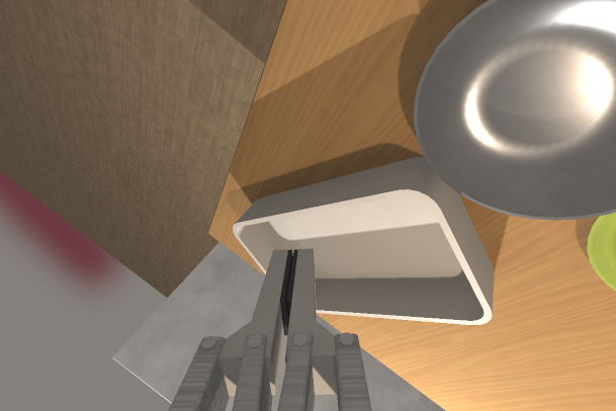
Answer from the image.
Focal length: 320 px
From where the fingers are now, what move reaches the bowl at (544,96)? Give all three directions. Use a full sentence.
Measured from the fingertips in the gripper frame, the bowl at (544,96) lies 7.3 inches to the right, 2.3 inches up and 4.9 inches forward.
Shift the hand to face point (528,320): how much over and up or down? Use a full sentence.
The alignment correction needed for point (528,320) in the gripper's own frame is 10.5 inches to the right and 8.7 inches down.
How far is point (361,42) from the fingertips, broken down into sideways, up-down and forward-back? Use a full sentence.
From the current fingertip position, point (361,42) is reached by moving 1.9 inches to the right, 3.8 inches up and 7.4 inches forward.
Quick check: fingertips to the bin at (380,244), along the approach axis, how far? Use a full sentence.
Counting only the direction the gripper points, the bin at (380,244) is ahead of the jaw tips by 8.9 inches.
In the wrist image, what vertical offset does point (342,302) have from the end effector's pointing axis? Use a full sentence.
The up/down move of the end effector in its own frame that lines it up with point (342,302) is 10.6 inches down.
How far left or right should I steer the arm to line up with the bin at (380,244)? Use a full sentence.
Measured left/right from the fingertips, the bin at (380,244) sits 3.5 inches to the right.
